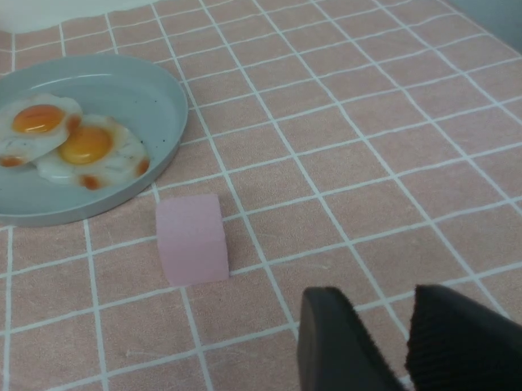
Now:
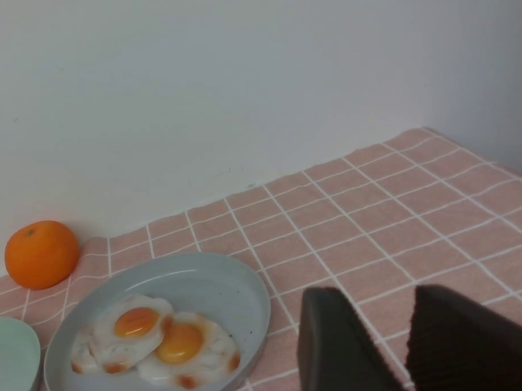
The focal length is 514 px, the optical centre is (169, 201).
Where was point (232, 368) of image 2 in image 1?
[139, 172]
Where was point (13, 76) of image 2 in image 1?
out of view
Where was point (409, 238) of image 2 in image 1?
[340, 61]
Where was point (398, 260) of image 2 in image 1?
[324, 82]
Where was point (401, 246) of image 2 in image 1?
[330, 68]
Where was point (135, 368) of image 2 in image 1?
[34, 165]
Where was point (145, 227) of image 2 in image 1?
[58, 26]
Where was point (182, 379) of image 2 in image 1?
[85, 179]
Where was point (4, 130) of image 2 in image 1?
out of view
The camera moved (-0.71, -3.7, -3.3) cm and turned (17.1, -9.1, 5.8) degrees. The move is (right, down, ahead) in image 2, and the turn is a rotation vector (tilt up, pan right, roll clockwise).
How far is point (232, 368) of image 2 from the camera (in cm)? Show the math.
In image 1: (139, 172)
Lens distortion: small
Corrected for the turn = (139, 172) rotated by (-17.1, 9.1, -5.8) degrees = (227, 327)
Parallax in y = 327 - 368 = -41 px
Pixels from centre = 327 - 201 = 126 px
Depth = (focal length * move down - pixels from centre * move ahead) / parallax = (514 * (-3.7) - 126 * (-3.3)) / (-41) = (-1901.8 - (-415.8)) / (-41) = -1486 / (-41) = 36.2 cm
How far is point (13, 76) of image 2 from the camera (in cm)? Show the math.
In image 1: out of view, so can't triangulate
Depth ~ 50.9 cm
